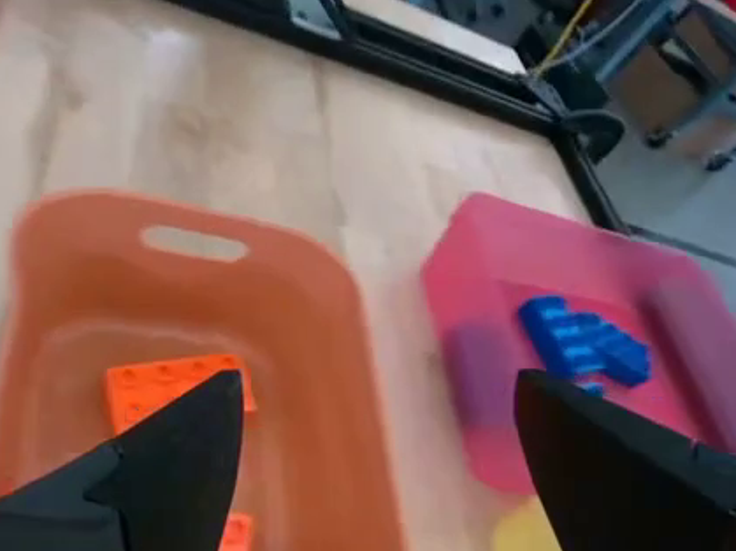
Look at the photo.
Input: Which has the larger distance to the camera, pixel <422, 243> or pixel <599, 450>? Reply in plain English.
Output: Pixel <422, 243> is the more distant one.
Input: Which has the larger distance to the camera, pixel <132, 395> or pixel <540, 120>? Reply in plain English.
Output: Pixel <540, 120> is the more distant one.
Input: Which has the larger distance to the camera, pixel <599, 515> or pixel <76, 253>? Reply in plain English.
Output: Pixel <76, 253> is the more distant one.
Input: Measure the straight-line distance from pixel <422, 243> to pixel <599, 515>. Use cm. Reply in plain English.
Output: I get 35.7cm.
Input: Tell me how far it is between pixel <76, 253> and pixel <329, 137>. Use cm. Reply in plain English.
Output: roughly 26.6cm
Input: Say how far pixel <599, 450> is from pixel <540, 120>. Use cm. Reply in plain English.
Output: Somewhere around 60.4cm.
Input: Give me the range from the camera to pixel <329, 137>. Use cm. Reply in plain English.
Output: Around 45.4cm.
